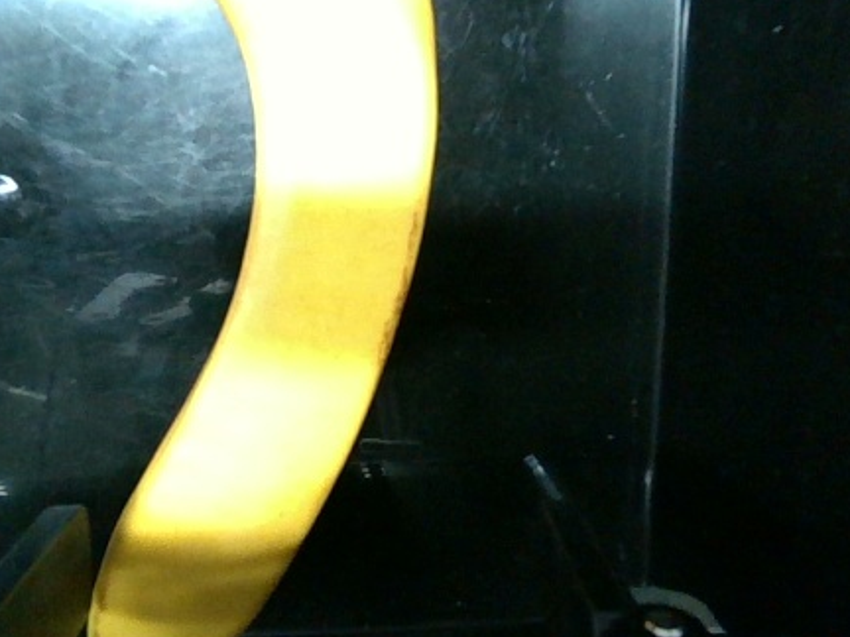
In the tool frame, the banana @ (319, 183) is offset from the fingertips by 0.3 cm right, 7.3 cm up and 3.4 cm back.
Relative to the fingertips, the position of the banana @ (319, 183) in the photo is higher.
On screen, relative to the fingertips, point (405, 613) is lower.
